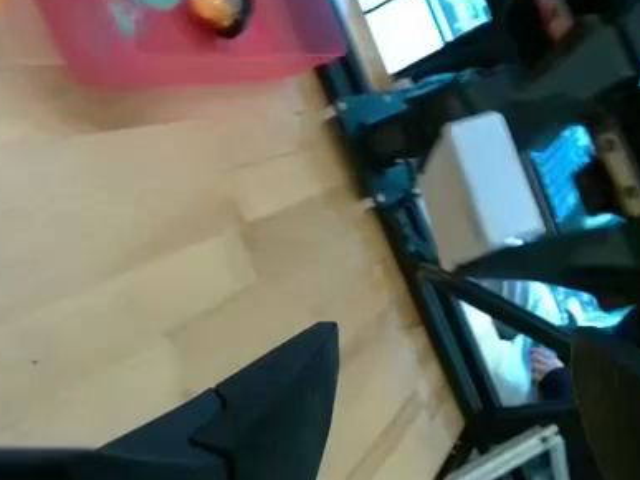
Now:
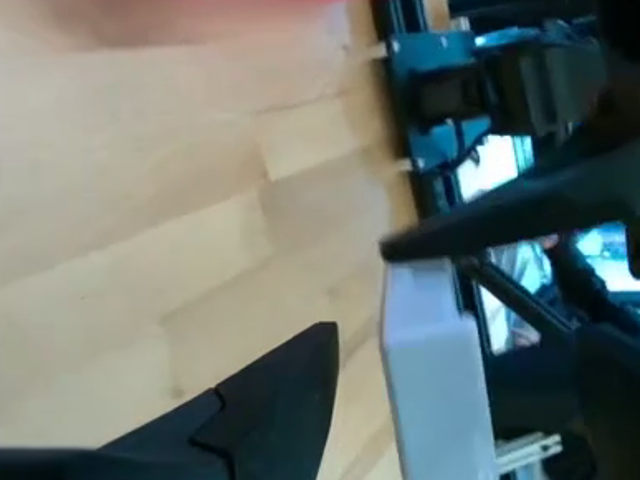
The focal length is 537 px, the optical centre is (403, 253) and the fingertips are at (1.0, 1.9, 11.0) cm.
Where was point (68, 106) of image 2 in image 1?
[77, 175]
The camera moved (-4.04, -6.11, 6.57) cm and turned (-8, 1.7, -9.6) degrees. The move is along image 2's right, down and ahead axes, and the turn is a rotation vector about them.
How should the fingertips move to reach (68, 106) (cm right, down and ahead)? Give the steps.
Same point in image 1: (77, 175)
Lens distortion: small
With the camera's turn undone = (77, 175) rotated by (8, -1.7, 9.6) degrees = (67, 36)
Parallax in y = 36 - 106 = -70 px
Pixels from centre = 36 - 253 = -217 px
Depth = (focal length * move down - pixels from centre * move ahead) / parallax = (537 * (-6.11) - (-217) * 6.57) / (-70) = (-3281.07 - (-1425.69)) / (-70) = -1855.38 / (-70) = 26.5 cm
Right of the camera: about -16.8 cm
Down from the camera: about -7.3 cm
From the fingertips = (right, down, depth) - fingertips = (-16.8, -7.3, 26.5) - (1.0, 1.9, 11.0) = (-17.8, -9.2, 15.5) cm
Between the fingers? no
